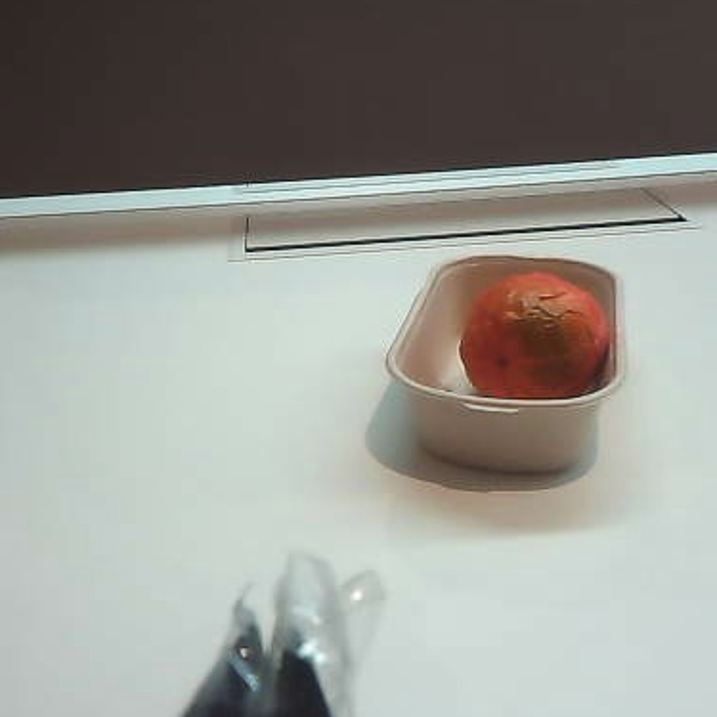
### Sideways adjustment for the orange? A rough figure will do.
right: 10 centimeters

### Robot self-check: advance 50 centimeters in gripper direction; still short of the lunchbox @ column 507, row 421?
nope

### Lateral shift needed to align the end effector with the lunchbox? A rough figure will do.
right: 8 centimeters

### How far away from the viewer does the orange sit? A rough figure will do.
about 42 centimeters

